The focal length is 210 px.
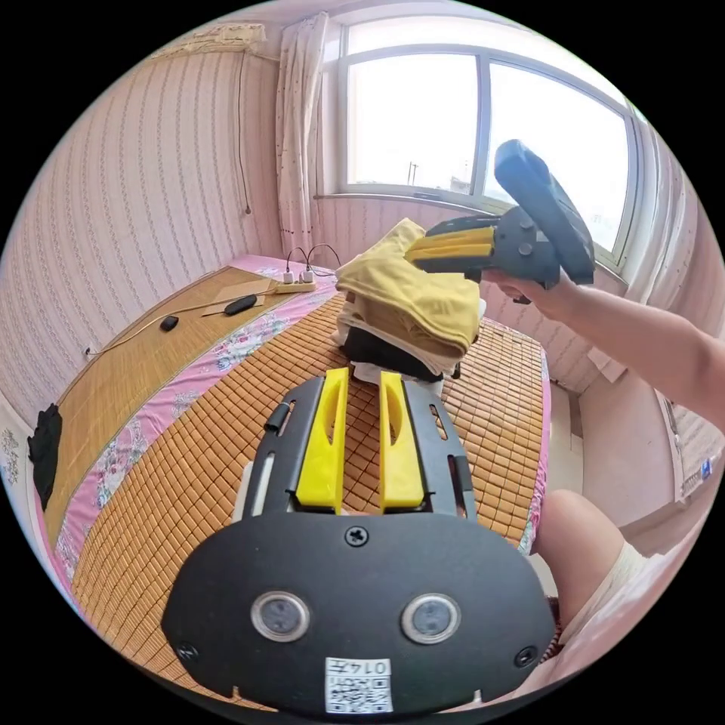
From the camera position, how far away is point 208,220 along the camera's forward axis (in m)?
0.960

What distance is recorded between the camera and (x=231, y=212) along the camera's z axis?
105.7cm

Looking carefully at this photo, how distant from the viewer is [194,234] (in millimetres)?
934

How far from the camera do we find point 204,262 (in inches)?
43.22

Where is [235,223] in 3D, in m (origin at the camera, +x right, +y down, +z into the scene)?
(-0.927, -1.037, 1.127)

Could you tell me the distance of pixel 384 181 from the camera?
4.021ft

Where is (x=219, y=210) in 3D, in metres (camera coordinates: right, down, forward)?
(-0.981, -1.064, 0.976)

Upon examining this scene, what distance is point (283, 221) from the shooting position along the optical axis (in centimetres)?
142.5

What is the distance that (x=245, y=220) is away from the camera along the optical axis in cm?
117.6

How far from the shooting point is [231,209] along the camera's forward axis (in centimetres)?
104.4

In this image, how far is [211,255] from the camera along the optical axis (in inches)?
43.95
